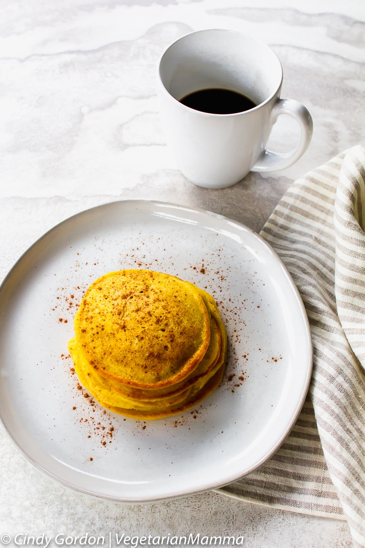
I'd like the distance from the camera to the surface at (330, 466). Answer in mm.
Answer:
485 mm
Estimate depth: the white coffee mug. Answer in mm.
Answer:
528 mm
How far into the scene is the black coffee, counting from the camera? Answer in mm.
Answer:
577 mm
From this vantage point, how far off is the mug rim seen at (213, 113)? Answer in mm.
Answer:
532 mm
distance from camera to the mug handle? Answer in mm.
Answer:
542 mm
